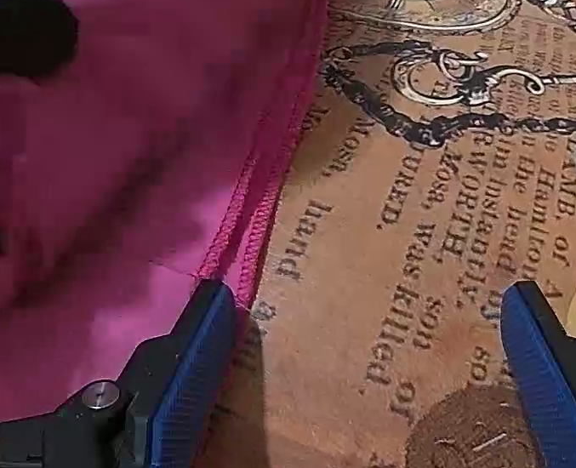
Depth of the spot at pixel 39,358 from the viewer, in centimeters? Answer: Approx. 13.2 cm.
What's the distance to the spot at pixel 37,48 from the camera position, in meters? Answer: Approx. 0.090 m.
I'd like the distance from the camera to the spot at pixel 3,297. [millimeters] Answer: Approx. 136 mm.
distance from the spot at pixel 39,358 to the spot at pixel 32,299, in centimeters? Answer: Approx. 1.8 cm.
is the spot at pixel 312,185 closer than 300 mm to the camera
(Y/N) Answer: Y.
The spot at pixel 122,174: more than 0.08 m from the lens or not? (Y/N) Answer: Y.
